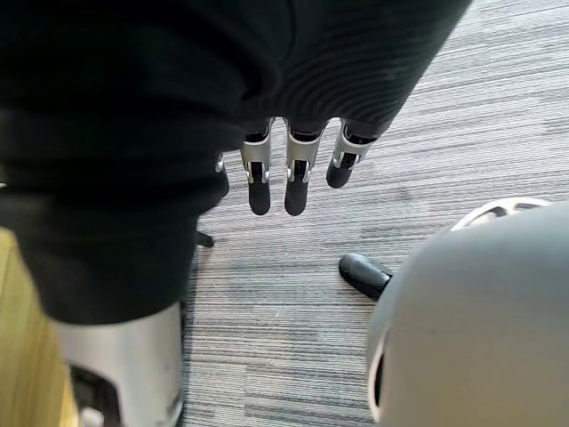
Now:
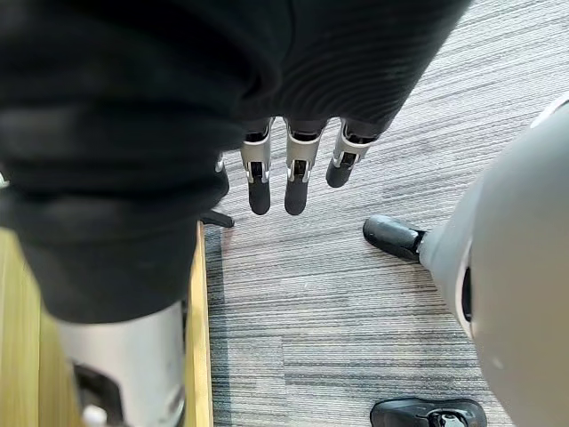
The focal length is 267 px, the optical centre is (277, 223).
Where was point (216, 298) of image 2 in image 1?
[186, 318]
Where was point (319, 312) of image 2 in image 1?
[287, 344]
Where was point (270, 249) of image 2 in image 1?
[247, 274]
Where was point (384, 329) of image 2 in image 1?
[348, 368]
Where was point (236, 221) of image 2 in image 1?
[216, 241]
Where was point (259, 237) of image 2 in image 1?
[237, 261]
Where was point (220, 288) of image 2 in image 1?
[191, 308]
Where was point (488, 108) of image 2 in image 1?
[465, 166]
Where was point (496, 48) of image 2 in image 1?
[478, 112]
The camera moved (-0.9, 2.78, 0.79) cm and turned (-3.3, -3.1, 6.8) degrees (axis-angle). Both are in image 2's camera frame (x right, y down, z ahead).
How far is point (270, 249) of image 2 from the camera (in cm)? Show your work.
In image 1: (247, 274)
Lens distortion: small
With the camera's turn undone = (247, 274) rotated by (3.3, 3.1, -6.8) degrees = (267, 260)
Disparity in y = 260 - 249 = 11 px
Pixels from centre = 260 - 223 = 37 px
Depth = (focal length · move down - pixels from centre · move ahead) / disparity = (267 · 2.78 - 37 · 0.79) / 11 = (742.26 - 29.23) / 11 = 713.03 / 11 = 64.8 cm
